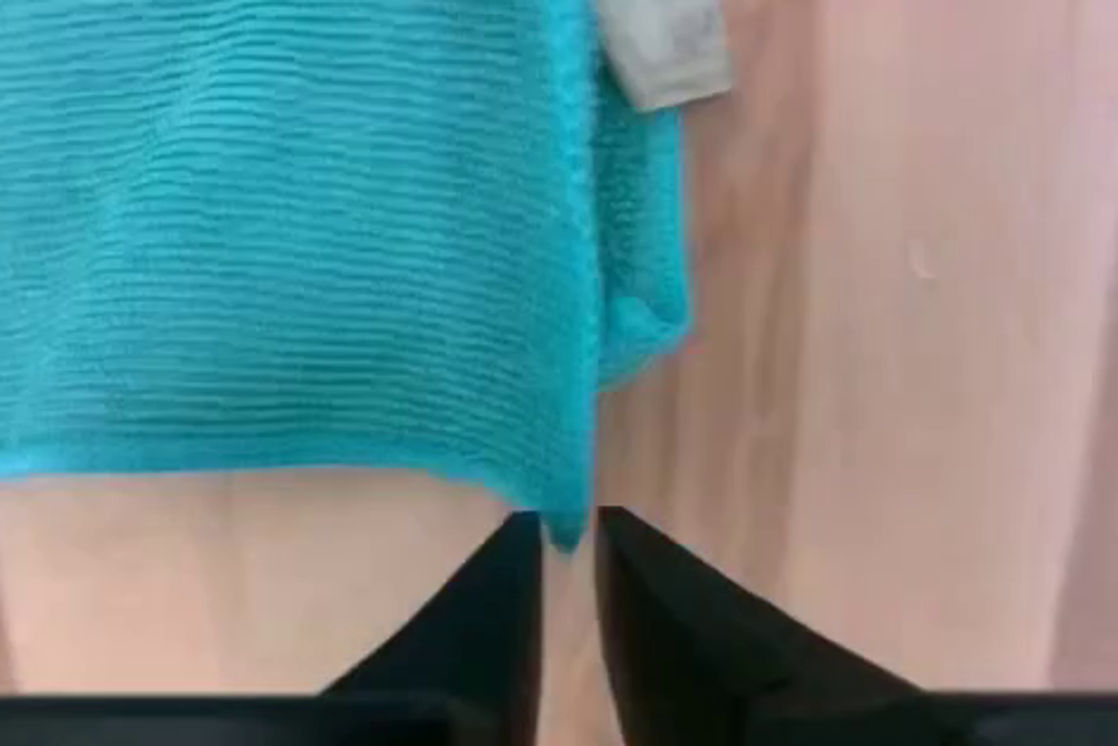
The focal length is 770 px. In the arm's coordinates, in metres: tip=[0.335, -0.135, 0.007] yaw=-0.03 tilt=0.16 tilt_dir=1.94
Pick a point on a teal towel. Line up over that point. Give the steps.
Teal towel: pixel (169, 222)
Spot straight below the gripper: (559, 500)
Offset right in the picture ≈ -0.058 m
Offset up in the picture ≈ 0.045 m
Picture right, in the arm's axes = (cos(yaw), sin(yaw)) = (cos(-0.03), sin(-0.03)) = (1.000, -0.030)
Picture up, in the arm's axes = (-sin(yaw), cos(yaw)) = (0.030, 1.000)
Move = offset right × picture right + offset up × picture up = -0.058 × (1.000, -0.030) + 0.045 × (0.030, 1.000) = (-0.057, 0.047) m
Goal = tip + move = (0.335, -0.135) + (-0.057, 0.047) = (0.278, -0.088) m
Length of the move = √((-0.057)² + 0.047²) = 0.074 m
Lined up before moving (within 0.02 m)? 0.074 ≥ 0.02, so no
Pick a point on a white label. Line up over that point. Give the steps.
White label: pixel (651, 17)
Spot straight below the gripper: (559, 500)
Offset right in the picture ≈ 0.012 m
Offset up in the picture ≈ 0.072 m
Picture right, in the arm's axes = (cos(yaw), sin(yaw)) = (cos(-0.03), sin(-0.03)) = (1.000, -0.030)
Picture up, in the arm's axes = (-sin(yaw), cos(yaw)) = (0.030, 1.000)
Move = offset right × picture right + offset up × picture up = 0.012 × (1.000, -0.030) + 0.072 × (0.030, 1.000) = (0.014, 0.072) m
Goal = tip + move = (0.335, -0.135) + (0.014, 0.072) = (0.349, -0.063) m
Length of the move = √(0.014² + 0.072²) = 0.073 m
Lined up before moving (within 0.02 m)? 0.073 ≥ 0.02, so no
